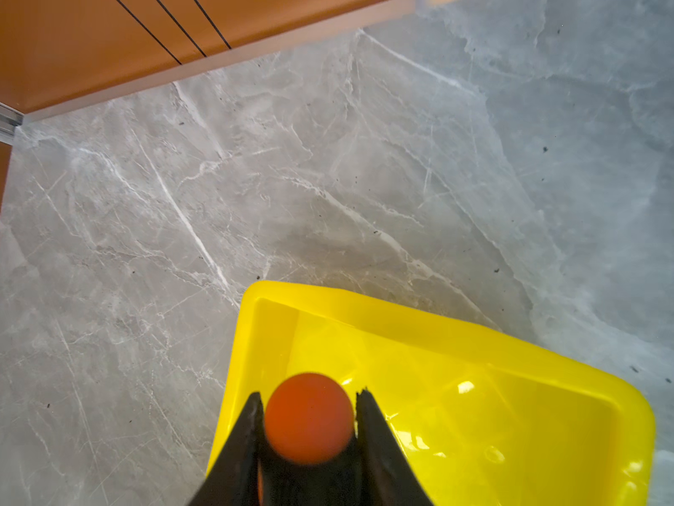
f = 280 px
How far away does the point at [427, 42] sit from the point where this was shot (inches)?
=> 9.1
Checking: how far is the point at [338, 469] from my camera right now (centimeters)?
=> 6.6
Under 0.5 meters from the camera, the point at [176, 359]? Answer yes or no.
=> Yes
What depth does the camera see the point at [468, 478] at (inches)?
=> 7.2
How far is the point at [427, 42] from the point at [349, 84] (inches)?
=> 2.6
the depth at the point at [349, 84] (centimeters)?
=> 24.5
